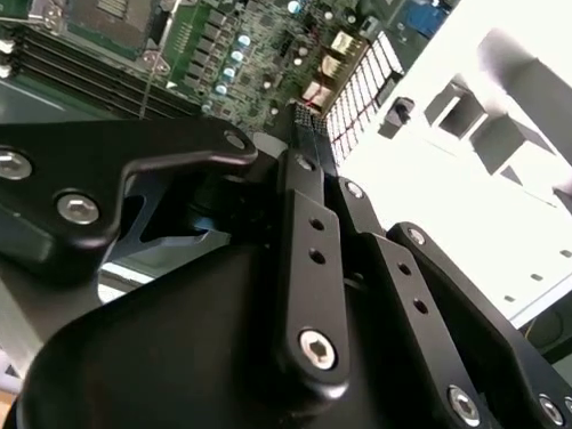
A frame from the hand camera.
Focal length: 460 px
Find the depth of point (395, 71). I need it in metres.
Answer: 0.207 m
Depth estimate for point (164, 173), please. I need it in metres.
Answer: 0.097 m
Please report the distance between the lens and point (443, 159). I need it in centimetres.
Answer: 40.3 cm
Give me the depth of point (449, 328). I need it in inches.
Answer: 4.5 in
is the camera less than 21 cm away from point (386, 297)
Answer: yep
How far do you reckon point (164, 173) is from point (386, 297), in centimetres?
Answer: 5.4 cm
